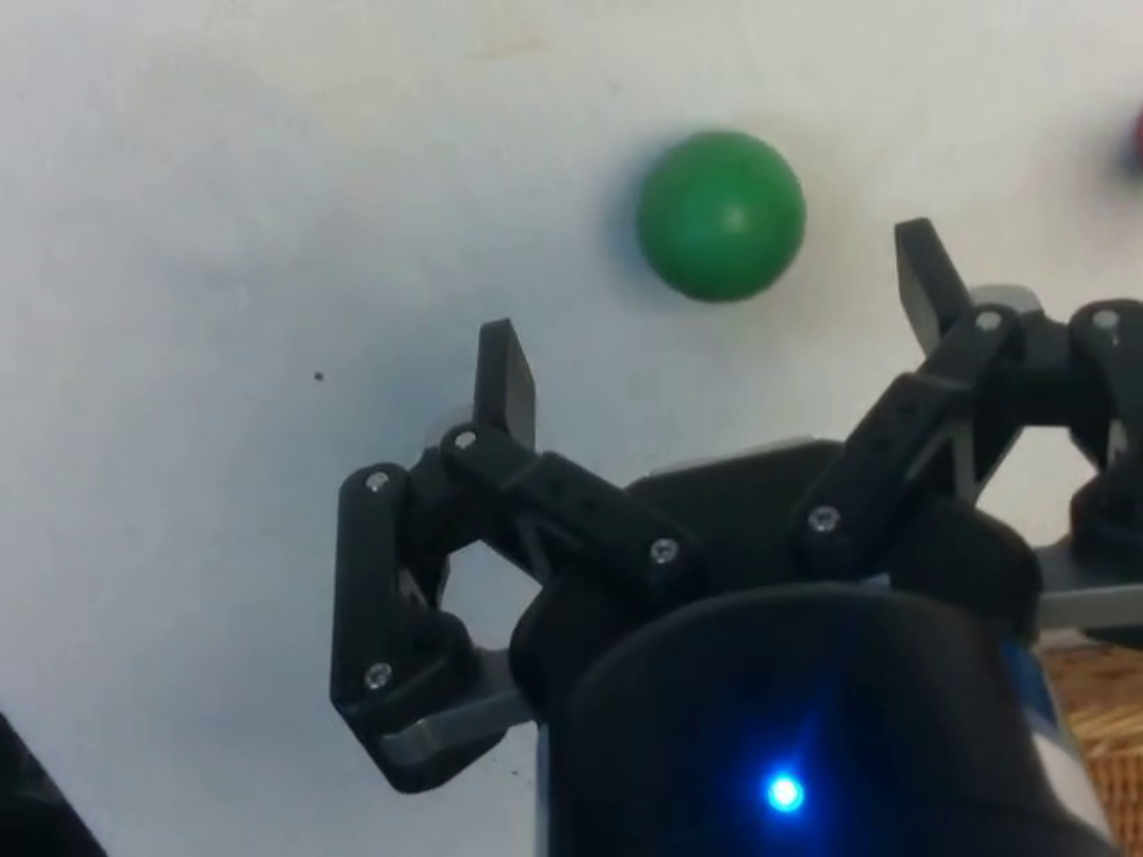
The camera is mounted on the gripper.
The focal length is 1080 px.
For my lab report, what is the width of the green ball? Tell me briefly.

0.042 m

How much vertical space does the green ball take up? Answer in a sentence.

I'd say 0.041 m.

